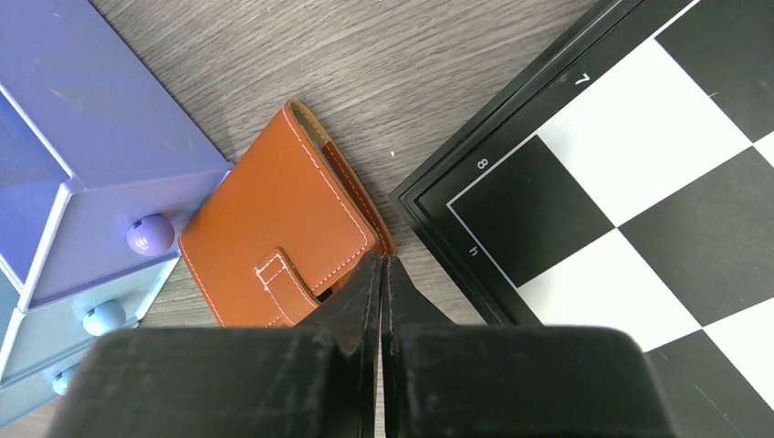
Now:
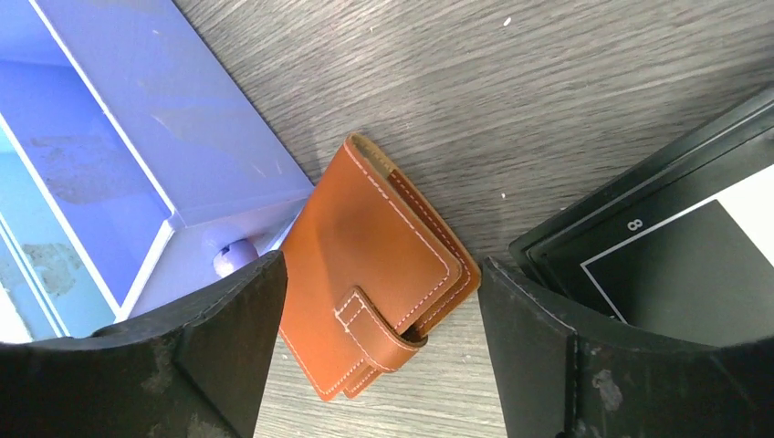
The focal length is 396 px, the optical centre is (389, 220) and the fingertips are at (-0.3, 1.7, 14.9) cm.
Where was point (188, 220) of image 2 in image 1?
[88, 183]
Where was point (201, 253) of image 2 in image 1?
[111, 227]
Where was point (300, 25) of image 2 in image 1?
[204, 8]
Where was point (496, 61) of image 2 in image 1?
[376, 32]
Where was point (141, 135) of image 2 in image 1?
[39, 108]
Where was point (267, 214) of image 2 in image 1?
[182, 188]
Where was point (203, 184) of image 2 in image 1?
[107, 155]
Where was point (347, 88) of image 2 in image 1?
[251, 66]
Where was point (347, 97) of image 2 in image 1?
[252, 74]
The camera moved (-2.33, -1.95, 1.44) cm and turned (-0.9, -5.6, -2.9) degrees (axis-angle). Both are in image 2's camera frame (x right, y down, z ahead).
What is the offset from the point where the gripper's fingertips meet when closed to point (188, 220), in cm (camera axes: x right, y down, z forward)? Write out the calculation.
Same point in image 1: (88, 183)
Lens distortion: small
Without the rotation = (88, 183) rotated by (0.9, 5.6, 2.9) degrees = (147, 166)
Shift in y = 166 - 220 = -54 px
Pixels from centre = 166 - 220 = -54 px
Depth = (focal length · move down - pixels from centre · move ahead) / shift = (396 · (-1.95) - (-54) · 1.44) / (-54) = (-772.2 - (-77.76)) / (-54) = -694.44 / (-54) = 12.9 cm
Right of the camera = (x - centre x) · depth / focal length = (188 - 389) · 12.9 / 396 = -6.5 cm
Down from the camera = (y - centre y) · depth / focal length = (220 - 220) · 12.9 / 396 = 0.0 cm
From the fingertips = (right, down, depth) - fingertips = (-6.5, 0.0, 12.9) - (-0.3, 1.7, 14.9) = (-6.2, -1.7, -2.0) cm
Would the fingertips close on that exact spot? no
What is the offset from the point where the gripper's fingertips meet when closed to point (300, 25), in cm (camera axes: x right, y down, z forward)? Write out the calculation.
Same point in image 1: (204, 8)
Lens distortion: small
Without the rotation = (204, 8) rotated by (0.9, 5.6, 2.9) degrees = (258, 0)
Shift in x = 258 - 300 = -42 px
Pixels from centre = 258 - 389 = -131 px
Depth = (focal length · move right - pixels from centre · move ahead) / shift = (396 · (-2.33) - (-131) · 1.44) / (-42) = (-922.68 - (-188.64)) / (-42) = -734.04 / (-42) = 17.5 cm
Right of the camera = (x - centre x) · depth / focal length = (300 - 389) · 17.5 / 396 = -3.9 cm
Down from the camera = (y - centre y) · depth / focal length = (25 - 220) · 17.5 / 396 = -8.6 cm
From the fingertips = (right, down, depth) - fingertips = (-3.9, -8.6, 17.5) - (-0.3, 1.7, 14.9) = (-3.6, -10.3, 2.6) cm
Would the fingertips close on that exact spot? no
